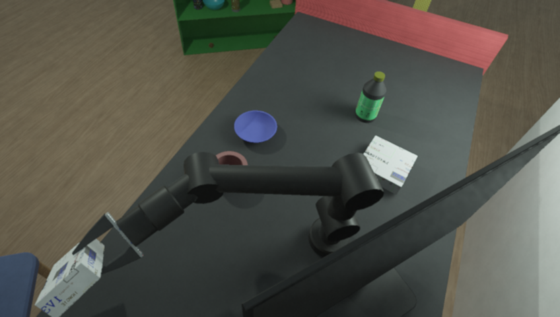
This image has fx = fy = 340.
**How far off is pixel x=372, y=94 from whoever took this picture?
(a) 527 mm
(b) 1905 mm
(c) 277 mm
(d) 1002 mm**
d

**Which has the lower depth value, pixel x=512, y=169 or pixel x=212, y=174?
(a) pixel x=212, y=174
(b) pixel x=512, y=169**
b

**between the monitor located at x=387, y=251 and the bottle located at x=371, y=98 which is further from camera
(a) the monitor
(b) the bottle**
b

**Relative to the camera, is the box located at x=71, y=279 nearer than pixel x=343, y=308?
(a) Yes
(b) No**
a

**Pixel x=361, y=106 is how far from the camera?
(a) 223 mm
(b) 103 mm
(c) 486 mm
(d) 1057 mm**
d

